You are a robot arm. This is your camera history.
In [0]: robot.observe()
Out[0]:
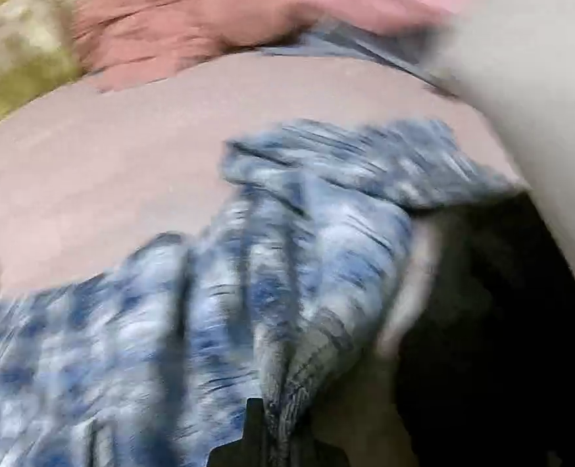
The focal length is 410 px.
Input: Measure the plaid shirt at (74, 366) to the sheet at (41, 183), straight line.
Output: A straight line from the plaid shirt at (74, 366) to the sheet at (41, 183) would be 35.4 cm long.
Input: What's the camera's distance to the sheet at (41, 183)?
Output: In this image, the depth of the sheet at (41, 183) is roughly 44.0 cm.
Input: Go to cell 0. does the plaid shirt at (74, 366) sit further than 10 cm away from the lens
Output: yes
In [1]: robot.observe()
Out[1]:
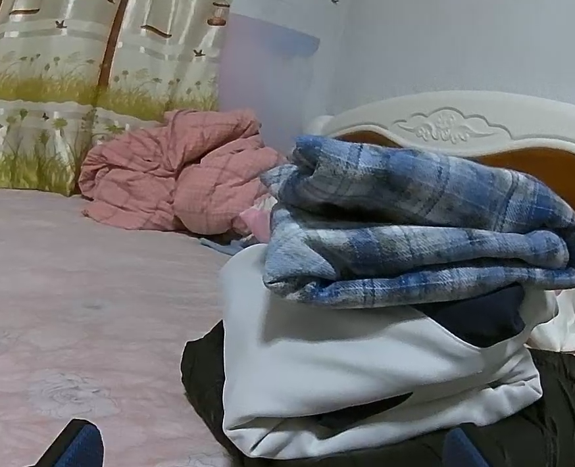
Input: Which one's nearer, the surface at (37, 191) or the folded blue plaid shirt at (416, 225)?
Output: Between the surface at (37, 191) and the folded blue plaid shirt at (416, 225), the one that comes first in depth is the folded blue plaid shirt at (416, 225).
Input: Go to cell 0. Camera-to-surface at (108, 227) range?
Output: The image puts the surface at (108, 227) at a depth of 30.8 cm.
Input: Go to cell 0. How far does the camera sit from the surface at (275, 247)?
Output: The camera sees the surface at (275, 247) at a depth of 19.5 cm.
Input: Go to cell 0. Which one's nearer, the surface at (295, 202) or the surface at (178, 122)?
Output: Of the surface at (295, 202) and the surface at (178, 122), the one in front from the camera's view is the surface at (295, 202).
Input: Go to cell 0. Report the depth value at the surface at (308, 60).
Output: Looking through the camera, the surface at (308, 60) is about 55.1 cm away.
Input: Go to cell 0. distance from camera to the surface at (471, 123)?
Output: The distance from the camera to the surface at (471, 123) comes out to 31.9 cm.
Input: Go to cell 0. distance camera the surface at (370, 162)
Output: The surface at (370, 162) appears at a camera distance of 25.6 cm.
